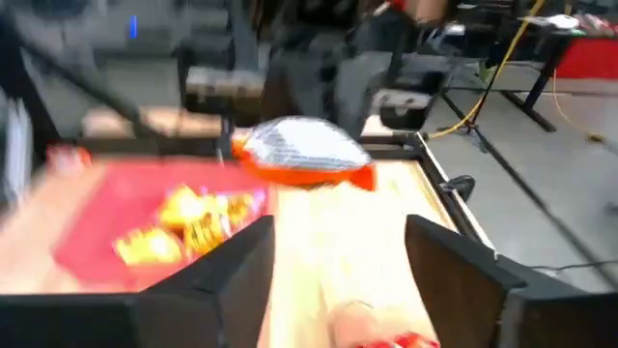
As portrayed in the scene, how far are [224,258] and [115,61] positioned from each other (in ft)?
3.46

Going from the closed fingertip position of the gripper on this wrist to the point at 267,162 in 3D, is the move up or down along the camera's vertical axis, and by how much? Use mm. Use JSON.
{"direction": "up", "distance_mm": 24}

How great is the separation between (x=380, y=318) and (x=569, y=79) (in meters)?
4.26

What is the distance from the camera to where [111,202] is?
0.48m

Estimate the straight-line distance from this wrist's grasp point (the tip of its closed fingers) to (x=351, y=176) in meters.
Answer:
0.04

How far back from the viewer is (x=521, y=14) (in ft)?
6.62

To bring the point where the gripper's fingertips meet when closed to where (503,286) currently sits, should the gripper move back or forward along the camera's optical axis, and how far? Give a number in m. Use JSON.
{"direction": "back", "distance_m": 0.049}

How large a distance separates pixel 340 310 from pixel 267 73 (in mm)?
330

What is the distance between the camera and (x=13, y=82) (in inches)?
19.10

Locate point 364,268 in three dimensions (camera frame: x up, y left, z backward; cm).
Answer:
(-13.9, -7.3, -46.3)

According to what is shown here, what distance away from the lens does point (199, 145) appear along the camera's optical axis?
61.9 cm

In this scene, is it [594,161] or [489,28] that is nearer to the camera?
[489,28]

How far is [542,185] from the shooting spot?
6.730 ft

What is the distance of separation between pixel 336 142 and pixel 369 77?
2.86 inches

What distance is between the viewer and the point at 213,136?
653mm

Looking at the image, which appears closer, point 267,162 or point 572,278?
point 267,162

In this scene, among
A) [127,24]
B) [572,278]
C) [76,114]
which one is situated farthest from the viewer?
[572,278]

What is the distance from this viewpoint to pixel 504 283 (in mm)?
61

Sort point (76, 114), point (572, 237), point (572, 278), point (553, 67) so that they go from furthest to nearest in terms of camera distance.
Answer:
point (553, 67) → point (572, 237) → point (572, 278) → point (76, 114)

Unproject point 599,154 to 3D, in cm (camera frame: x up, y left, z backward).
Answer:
(15.4, -221.7, -242.5)

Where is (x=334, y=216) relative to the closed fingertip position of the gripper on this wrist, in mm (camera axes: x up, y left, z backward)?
(-53, -23, -429)

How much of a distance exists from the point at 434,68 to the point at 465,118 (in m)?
2.52

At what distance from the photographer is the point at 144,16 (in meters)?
1.04

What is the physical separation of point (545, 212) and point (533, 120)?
1304 millimetres

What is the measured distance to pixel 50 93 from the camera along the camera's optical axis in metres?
0.54

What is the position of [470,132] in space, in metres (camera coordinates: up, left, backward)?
(0.326, -1.234, -2.479)
